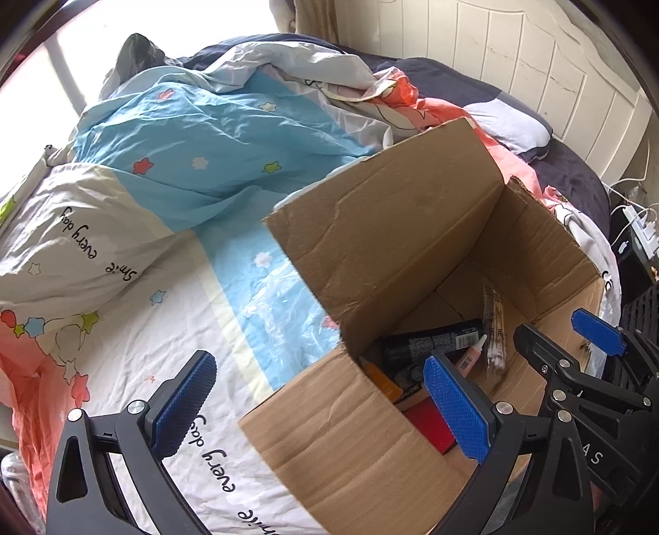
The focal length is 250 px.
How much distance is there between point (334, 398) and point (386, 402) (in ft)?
0.100

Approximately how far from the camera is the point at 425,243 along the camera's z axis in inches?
6.77

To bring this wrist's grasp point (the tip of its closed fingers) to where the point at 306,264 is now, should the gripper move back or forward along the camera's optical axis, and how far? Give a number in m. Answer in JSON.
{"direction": "forward", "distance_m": 0.024}

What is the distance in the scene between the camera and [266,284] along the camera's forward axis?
35.5 cm

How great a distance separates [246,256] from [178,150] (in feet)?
0.681

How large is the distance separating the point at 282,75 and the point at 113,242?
440mm

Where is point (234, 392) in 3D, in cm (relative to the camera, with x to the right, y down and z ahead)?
(-10.9, 14.3, 29.0)

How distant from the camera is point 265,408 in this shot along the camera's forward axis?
13.5 cm

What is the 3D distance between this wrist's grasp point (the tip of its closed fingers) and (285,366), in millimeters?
164

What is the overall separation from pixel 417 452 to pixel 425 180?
187 millimetres

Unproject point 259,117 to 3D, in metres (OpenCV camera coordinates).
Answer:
(-0.098, -0.269, 0.346)

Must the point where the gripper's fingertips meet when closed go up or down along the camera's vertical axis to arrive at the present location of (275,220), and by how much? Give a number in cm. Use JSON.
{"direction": "up", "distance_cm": 7.2}

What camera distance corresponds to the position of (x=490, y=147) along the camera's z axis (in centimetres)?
40.5

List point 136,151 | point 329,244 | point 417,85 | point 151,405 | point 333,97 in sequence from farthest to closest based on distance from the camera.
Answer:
point 417,85, point 333,97, point 136,151, point 329,244, point 151,405

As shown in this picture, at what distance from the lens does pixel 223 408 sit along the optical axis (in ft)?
0.919

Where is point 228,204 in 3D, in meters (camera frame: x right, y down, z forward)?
(-0.160, -0.134, 0.411)

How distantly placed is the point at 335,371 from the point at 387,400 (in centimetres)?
3.5

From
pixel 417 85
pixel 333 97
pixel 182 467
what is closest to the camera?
pixel 182 467

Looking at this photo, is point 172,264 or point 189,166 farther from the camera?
point 172,264

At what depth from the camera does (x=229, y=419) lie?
0.273 m

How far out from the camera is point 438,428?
0.208 metres

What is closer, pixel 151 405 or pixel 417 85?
pixel 151 405

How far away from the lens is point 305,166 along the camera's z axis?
0.434 m

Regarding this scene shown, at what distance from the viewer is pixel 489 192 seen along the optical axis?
192 mm

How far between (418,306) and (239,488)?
1.091 ft

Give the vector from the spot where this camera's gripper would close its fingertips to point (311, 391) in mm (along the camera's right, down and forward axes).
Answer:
(-5, 30, 7)

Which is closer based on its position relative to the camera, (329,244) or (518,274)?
(329,244)
